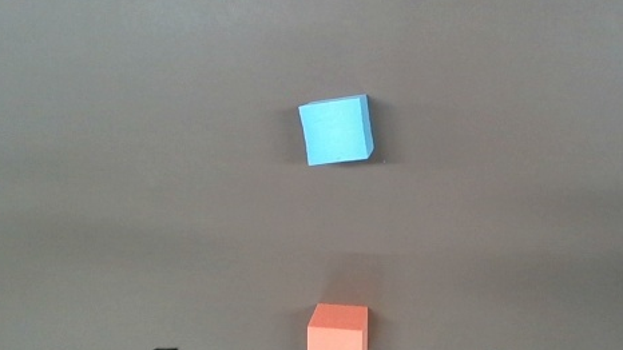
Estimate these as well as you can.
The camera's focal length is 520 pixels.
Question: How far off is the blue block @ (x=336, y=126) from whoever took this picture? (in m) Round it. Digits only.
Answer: 0.50

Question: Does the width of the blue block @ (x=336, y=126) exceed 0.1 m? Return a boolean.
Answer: false

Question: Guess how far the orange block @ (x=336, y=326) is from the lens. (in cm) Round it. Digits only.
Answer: 57

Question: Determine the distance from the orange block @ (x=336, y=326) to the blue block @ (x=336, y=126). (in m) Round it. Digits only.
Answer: 0.22

